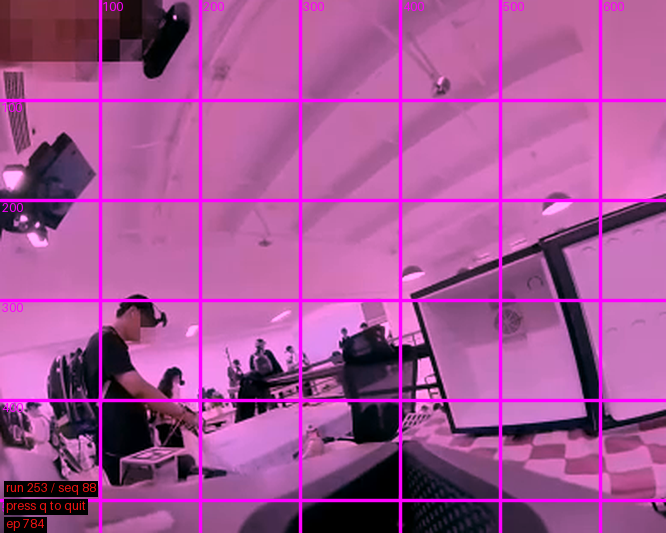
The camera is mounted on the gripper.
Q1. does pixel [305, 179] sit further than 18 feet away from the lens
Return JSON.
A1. {"estimate": false}

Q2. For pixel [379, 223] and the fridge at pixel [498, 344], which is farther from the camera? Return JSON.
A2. {"estimate": "pixel [379, 223]"}

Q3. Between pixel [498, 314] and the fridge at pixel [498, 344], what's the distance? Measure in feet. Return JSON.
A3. {"estimate_ft": 0.4}

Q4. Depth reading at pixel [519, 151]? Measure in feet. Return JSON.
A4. {"estimate_ft": 12.0}

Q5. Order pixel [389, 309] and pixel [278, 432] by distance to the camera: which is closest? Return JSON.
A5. {"estimate": "pixel [278, 432]"}

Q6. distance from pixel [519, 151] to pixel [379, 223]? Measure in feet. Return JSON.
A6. {"estimate_ft": 9.8}

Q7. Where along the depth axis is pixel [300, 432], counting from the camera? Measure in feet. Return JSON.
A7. {"estimate_ft": 4.1}

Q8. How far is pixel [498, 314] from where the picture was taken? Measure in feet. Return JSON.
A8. {"estimate_ft": 2.5}

